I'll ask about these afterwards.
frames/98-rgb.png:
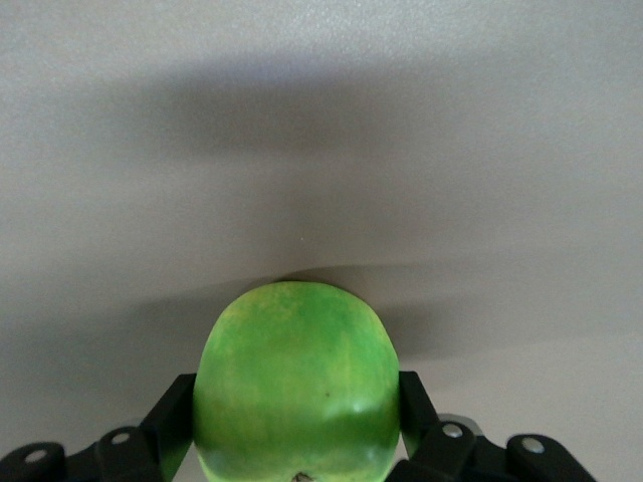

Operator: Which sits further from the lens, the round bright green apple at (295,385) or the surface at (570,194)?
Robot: The surface at (570,194).
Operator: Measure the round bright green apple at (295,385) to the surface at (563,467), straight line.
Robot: 7.1 cm.
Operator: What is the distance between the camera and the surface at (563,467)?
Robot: 9.1 cm.
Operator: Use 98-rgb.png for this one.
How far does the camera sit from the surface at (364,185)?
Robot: 14.8 cm.
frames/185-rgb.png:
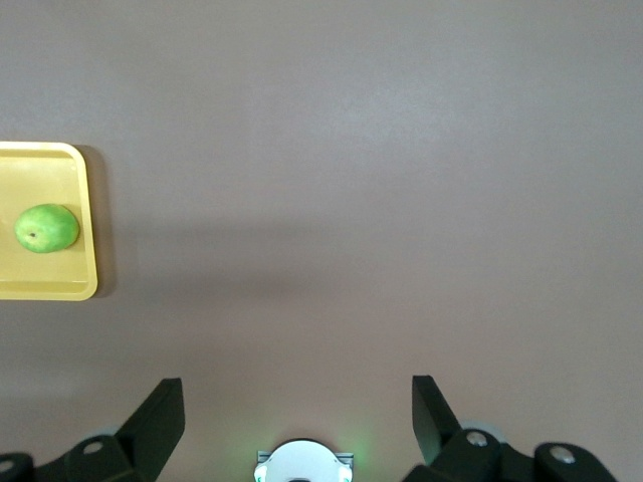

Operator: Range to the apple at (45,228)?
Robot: 60.4 cm.
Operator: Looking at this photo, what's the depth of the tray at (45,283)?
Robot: 68.7 cm.
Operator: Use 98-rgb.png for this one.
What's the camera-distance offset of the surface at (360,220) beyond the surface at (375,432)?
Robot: 3.3 cm.
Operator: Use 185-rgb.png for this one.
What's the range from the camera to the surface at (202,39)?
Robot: 60.1 cm.
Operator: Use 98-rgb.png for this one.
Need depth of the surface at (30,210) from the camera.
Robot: 15.7 cm.
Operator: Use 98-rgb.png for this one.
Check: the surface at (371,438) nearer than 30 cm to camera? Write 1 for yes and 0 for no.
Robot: 1
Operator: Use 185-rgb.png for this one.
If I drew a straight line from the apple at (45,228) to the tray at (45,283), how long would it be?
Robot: 14.1 cm.
